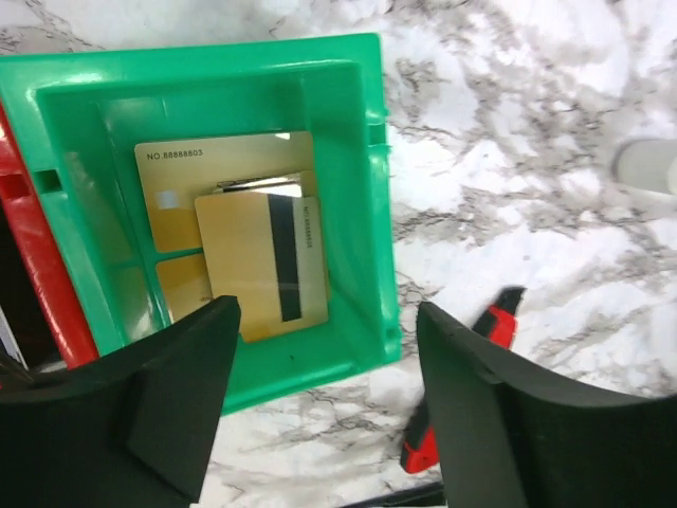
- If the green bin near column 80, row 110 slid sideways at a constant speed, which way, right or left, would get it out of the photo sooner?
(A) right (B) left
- (B)
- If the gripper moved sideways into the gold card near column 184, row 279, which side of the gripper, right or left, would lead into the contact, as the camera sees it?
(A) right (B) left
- (B)
